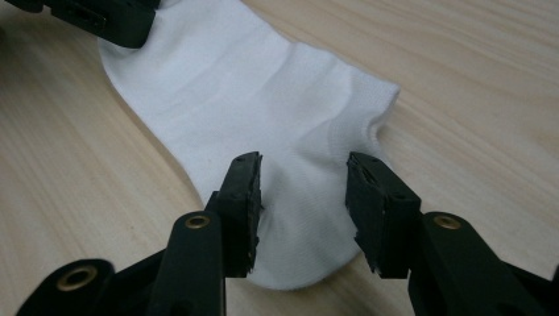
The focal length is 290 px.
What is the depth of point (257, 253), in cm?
9.3
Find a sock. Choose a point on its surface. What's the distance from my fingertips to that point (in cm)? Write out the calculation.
Where the fingertips would meet: at (301, 174), depth ≈ 11.2 cm
Sock: at (234, 91), depth ≈ 13.2 cm
Ahead = object depth - fingertip depth = 13.2 - 11.2 = 2.0 cm
Right of the fingertips ≈ -3.0 cm
Down from the fingertips ≈ -3.7 cm
Total distance = √(ahead² + right² + down²) = √(2.0² + (-3.0)² + (-3.7)²) = 5.2 cm
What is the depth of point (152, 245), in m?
0.117
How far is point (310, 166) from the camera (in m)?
0.101
